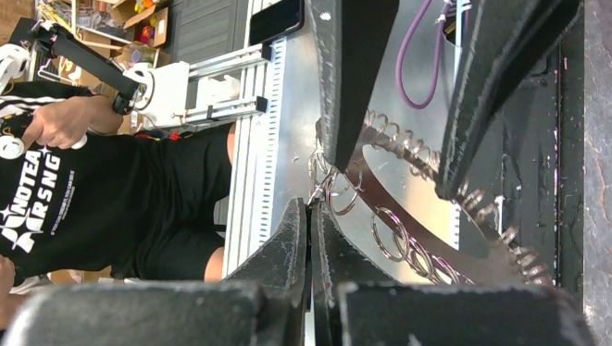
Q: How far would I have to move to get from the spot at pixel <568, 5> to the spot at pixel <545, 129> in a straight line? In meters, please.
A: 0.416 m
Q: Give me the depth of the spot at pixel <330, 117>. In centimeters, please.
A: 12.8 cm
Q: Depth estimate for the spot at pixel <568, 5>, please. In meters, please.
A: 0.120 m
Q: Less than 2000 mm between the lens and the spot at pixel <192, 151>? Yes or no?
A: yes
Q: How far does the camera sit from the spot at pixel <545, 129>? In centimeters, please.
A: 47.8 cm
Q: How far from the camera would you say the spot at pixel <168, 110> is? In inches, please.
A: 36.6 in
